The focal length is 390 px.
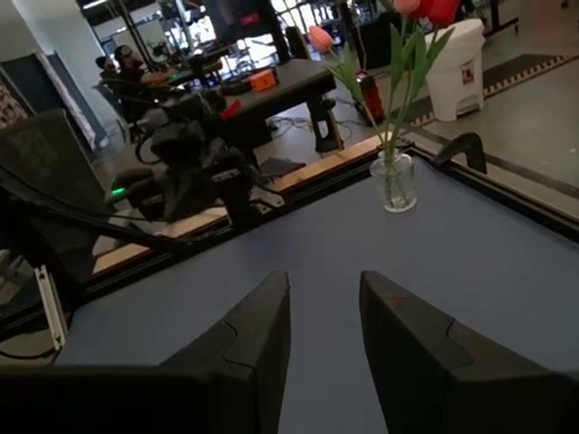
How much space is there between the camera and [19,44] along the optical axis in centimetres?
494.7

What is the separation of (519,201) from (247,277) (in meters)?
0.421

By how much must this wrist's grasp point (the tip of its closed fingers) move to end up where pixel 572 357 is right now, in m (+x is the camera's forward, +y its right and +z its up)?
(0.251, 0.253, -0.112)

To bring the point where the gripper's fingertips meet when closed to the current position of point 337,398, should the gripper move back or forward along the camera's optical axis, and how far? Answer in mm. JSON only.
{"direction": "forward", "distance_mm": 296}

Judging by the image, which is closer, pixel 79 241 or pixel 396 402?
pixel 396 402

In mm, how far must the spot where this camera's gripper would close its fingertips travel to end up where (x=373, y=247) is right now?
503

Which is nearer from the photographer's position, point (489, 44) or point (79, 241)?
point (79, 241)

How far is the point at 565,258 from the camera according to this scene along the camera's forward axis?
460 millimetres

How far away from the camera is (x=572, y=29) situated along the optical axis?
12.267 feet

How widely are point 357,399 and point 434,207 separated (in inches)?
13.87

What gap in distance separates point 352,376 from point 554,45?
4.303m

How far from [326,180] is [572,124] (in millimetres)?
2282

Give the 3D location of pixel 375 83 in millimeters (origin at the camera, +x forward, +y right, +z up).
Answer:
(3681, 810, 1252)

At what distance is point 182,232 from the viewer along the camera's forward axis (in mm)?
837

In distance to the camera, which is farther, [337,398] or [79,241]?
[79,241]

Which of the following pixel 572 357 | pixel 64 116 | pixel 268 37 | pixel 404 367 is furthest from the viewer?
pixel 64 116

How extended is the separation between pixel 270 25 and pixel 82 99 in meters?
5.291

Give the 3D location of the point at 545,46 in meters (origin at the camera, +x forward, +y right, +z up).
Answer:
(3.603, 2.378, 1.584)

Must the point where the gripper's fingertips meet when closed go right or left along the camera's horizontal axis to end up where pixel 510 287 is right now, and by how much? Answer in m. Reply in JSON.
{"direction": "right", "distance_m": 0.246}

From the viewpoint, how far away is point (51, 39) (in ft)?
16.450

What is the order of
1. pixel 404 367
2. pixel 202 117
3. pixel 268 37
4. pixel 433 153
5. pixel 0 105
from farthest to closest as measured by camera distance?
pixel 0 105 > pixel 268 37 > pixel 433 153 > pixel 202 117 > pixel 404 367

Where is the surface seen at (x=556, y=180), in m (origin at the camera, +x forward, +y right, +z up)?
(1.969, 1.355, 0.187)

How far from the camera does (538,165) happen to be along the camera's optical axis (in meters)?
2.121

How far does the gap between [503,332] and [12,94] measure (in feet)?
17.455

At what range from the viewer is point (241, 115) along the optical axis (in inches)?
42.95

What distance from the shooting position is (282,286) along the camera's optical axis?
0.308ft

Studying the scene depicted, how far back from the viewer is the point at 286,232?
0.720m
